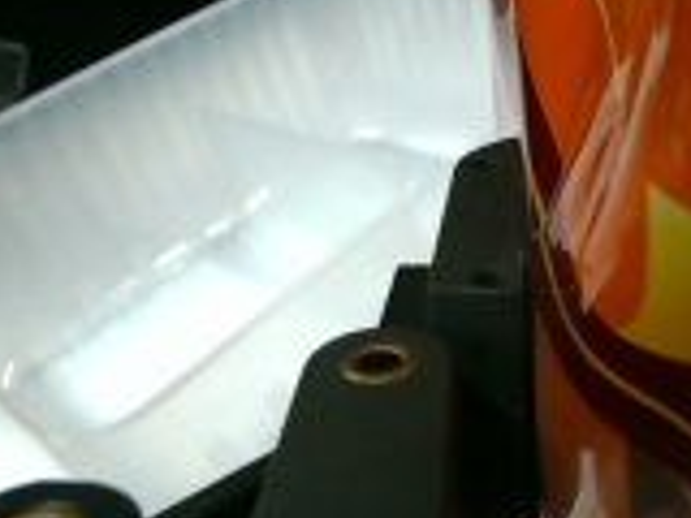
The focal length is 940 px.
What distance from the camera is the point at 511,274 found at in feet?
0.284

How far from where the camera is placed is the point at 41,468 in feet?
1.169

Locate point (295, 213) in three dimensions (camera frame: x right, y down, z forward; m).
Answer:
(-0.020, -0.020, 0.426)

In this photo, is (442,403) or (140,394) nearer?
(442,403)

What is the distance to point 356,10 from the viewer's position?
0.440 metres

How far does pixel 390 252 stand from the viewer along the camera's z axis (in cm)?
33.1

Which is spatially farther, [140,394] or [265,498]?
[140,394]

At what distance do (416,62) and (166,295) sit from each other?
0.149 metres

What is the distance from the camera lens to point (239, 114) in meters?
0.435

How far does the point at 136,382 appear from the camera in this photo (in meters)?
0.379

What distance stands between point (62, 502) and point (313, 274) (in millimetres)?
242

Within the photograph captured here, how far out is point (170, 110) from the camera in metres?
0.417

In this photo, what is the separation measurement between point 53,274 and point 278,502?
1.189 feet

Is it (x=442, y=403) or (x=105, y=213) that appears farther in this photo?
(x=105, y=213)

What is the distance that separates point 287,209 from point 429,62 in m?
0.092

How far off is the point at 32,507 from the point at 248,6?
38.0 centimetres

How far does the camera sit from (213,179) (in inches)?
17.19

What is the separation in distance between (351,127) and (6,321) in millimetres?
174

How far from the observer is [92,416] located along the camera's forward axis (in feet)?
1.215

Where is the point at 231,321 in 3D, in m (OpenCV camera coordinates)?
(-0.042, 0.024, 0.391)

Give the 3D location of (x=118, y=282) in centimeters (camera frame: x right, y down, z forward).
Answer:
(-9.3, 0.9, 42.9)
